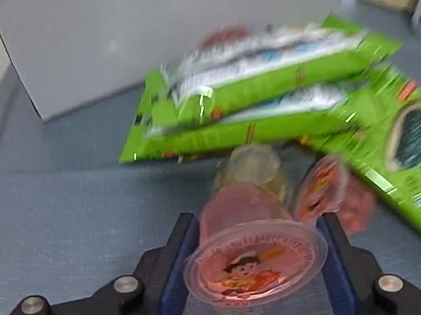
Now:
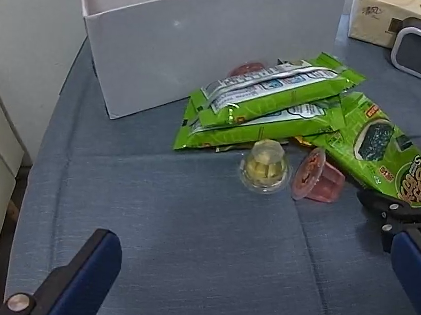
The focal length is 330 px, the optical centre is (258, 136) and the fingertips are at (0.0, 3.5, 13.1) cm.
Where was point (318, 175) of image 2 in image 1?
[338, 200]
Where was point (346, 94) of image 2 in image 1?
[374, 67]
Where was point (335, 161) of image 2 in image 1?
[358, 173]
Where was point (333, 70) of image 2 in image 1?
[352, 35]
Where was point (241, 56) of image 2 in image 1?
[216, 20]
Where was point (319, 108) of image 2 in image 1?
[340, 90]
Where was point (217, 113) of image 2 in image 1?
[181, 105]
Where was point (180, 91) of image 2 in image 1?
[135, 73]
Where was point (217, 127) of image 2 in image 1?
[183, 126]
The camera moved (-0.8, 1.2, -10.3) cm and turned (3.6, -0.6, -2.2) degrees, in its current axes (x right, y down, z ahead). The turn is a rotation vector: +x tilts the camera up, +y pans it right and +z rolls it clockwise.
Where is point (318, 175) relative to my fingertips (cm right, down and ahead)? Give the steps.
In image 1: (338, 200)
Lens distortion: small
Without the rotation = (338, 200) rotated by (-3.6, 0.6, 2.2) degrees = (340, 225)
Parallax in y = 225 - 175 = 50 px
Pixels from centre = 225 - 136 = 89 px
Depth = (focal length * move down - pixels from centre * move ahead) / parallax = (330 * 1.2 - 89 * (-10.3)) / 50 = (396 - (-916.7)) / 50 = 1312.7 / 50 = 26.3 cm
Right of the camera = (x - centre x) * depth / focal length = (318 - 258) * 26.3 / 330 = 4.8 cm
Down from the camera = (y - centre y) * depth / focal length = (175 - 136) * 26.3 / 330 = 3.1 cm
Offset = (right, down, depth) - fingertips = (4.8, 3.1, 26.3) - (0.0, 3.5, 13.1) = (4.8, -0.4, 13.2) cm
Between the fingers? no
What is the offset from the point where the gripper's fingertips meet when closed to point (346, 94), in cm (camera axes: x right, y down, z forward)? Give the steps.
In image 1: (374, 67)
Lens distortion: small
Without the rotation = (374, 67) rotated by (-3.6, 0.6, 2.2) degrees = (379, 93)
Parallax in x = 379 - 346 = 33 px
Pixels from centre = 379 - 258 = 121 px
Depth = (focal length * move right - pixels from centre * move ahead) / parallax = (330 * (-0.8) - 121 * (-10.3)) / 33 = (-264 - (-1246.3)) / 33 = 982.3 / 33 = 29.8 cm
Right of the camera ~ 8.2 cm
Down from the camera ~ -3.9 cm
Offset = (right, down, depth) - fingertips = (8.2, -3.9, 29.8) - (0.0, 3.5, 13.1) = (8.2, -7.4, 16.7) cm
Between the fingers? no
